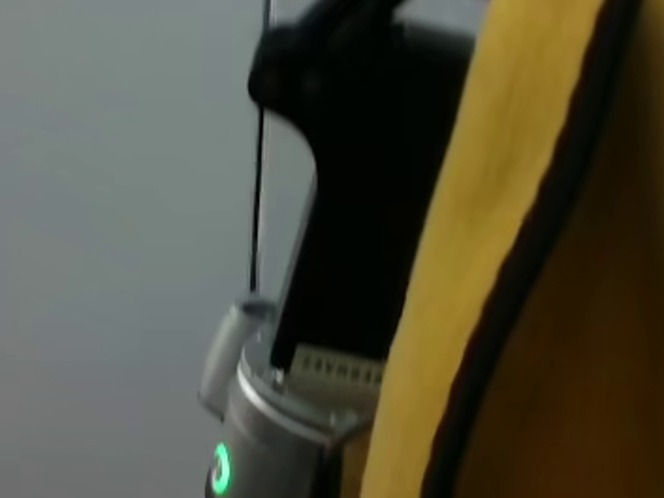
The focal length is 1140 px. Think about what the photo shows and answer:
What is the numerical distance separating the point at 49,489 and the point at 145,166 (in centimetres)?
19.7

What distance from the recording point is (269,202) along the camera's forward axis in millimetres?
695

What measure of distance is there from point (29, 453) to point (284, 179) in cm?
22.0

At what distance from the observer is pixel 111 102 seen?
69.6 cm

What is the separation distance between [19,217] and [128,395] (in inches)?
4.95

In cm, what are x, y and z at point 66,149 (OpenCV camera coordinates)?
(-16.2, -6.1, 68.7)

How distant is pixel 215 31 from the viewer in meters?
0.712

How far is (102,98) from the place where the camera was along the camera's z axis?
2.282 ft

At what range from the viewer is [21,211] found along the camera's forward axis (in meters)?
0.675

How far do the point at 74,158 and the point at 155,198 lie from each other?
0.181ft

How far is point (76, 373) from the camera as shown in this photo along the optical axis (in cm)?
65.9

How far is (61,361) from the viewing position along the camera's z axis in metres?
0.659

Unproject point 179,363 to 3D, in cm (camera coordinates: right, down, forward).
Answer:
(-8.9, 6.7, 66.9)

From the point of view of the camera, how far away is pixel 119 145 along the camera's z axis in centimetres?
69.1
